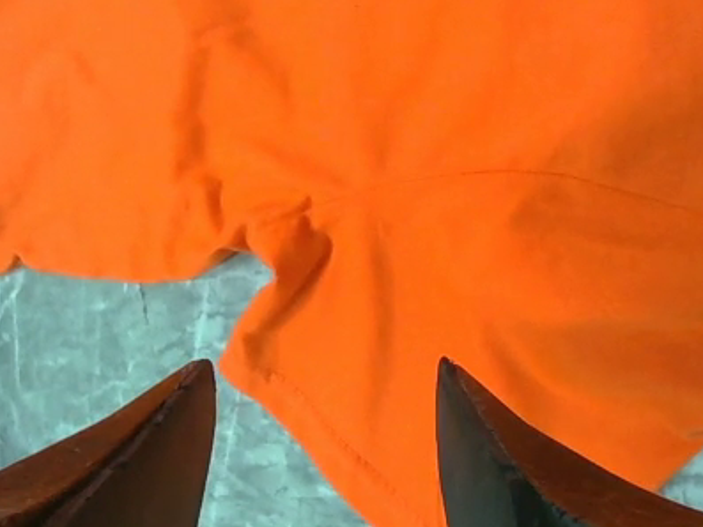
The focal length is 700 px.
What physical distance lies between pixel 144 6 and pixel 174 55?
30 mm

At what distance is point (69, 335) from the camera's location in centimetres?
37.1

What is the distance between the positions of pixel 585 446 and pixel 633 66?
0.351 ft

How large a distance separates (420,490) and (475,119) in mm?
130

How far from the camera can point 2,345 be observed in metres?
0.42

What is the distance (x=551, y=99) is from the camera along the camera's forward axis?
7.52 inches

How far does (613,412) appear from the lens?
0.19m

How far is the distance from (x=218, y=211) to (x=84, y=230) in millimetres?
106

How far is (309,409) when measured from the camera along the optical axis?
26.6 centimetres

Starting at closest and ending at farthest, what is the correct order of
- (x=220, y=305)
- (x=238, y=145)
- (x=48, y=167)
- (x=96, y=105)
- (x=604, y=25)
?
(x=604, y=25) < (x=238, y=145) < (x=220, y=305) < (x=96, y=105) < (x=48, y=167)

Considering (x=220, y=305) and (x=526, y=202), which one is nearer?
(x=526, y=202)

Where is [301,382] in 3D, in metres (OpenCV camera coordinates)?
(-0.019, 0.046, 0.265)

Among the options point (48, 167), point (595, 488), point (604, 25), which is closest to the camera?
point (595, 488)

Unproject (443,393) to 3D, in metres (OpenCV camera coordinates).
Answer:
(0.017, 0.025, 0.131)

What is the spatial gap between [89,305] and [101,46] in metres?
0.13

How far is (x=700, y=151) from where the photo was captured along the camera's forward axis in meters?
0.17

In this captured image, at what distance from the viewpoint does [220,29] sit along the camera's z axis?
25.9cm

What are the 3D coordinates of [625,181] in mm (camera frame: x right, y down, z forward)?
(71, -21, 181)

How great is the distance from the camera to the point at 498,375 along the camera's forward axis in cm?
21.3

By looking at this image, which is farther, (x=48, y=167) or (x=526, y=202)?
(x=48, y=167)

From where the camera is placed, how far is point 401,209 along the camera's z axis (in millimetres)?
225

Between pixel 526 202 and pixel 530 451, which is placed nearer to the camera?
pixel 530 451

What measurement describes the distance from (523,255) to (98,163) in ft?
0.69
